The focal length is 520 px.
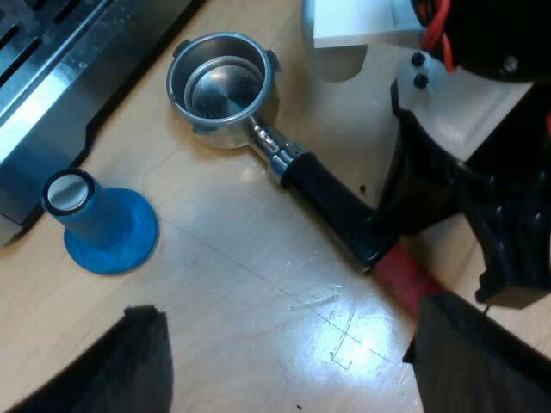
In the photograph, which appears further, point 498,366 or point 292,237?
point 292,237

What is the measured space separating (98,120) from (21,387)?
16.1 cm

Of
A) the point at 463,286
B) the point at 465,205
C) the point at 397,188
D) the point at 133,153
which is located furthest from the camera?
the point at 133,153

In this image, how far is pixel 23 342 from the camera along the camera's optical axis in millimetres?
288

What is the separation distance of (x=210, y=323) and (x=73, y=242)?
8.7cm

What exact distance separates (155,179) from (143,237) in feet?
0.14

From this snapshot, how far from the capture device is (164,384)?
0.365 ft

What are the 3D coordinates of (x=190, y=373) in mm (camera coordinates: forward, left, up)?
(280, 49, -83)

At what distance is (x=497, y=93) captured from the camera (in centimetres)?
16.9

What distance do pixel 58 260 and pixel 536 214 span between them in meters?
0.25

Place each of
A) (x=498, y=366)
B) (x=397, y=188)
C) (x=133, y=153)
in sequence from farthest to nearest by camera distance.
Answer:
1. (x=133, y=153)
2. (x=397, y=188)
3. (x=498, y=366)

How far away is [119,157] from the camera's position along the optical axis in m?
0.32

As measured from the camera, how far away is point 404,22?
17.2 cm

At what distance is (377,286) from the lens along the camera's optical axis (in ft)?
0.96

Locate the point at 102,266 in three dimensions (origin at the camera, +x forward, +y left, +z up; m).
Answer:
(0.287, 0.099, -0.026)

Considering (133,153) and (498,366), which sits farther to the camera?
(133,153)

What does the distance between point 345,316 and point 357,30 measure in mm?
162

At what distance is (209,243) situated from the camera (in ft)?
0.99

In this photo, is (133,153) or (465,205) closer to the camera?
(465,205)

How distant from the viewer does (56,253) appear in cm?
30.2

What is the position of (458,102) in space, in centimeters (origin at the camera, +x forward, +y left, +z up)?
(18.4, -6.2, 4.1)

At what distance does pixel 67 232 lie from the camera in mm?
290
